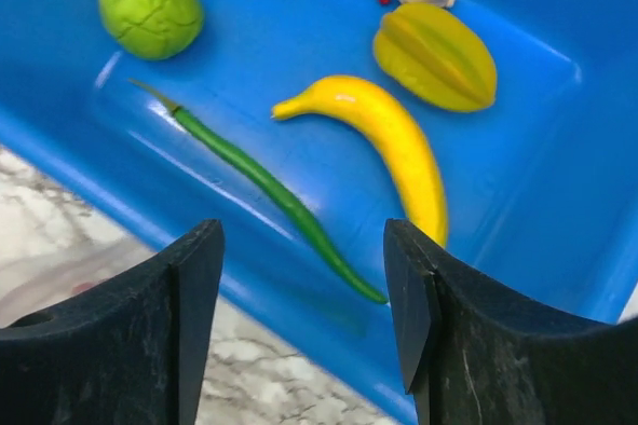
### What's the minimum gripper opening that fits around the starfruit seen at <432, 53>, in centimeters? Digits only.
5.8

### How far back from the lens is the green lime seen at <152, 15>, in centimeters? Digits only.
31.5

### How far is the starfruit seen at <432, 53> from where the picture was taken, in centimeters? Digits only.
31.4

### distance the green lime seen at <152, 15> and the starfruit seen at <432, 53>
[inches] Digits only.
7.5

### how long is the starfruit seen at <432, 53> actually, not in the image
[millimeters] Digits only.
97

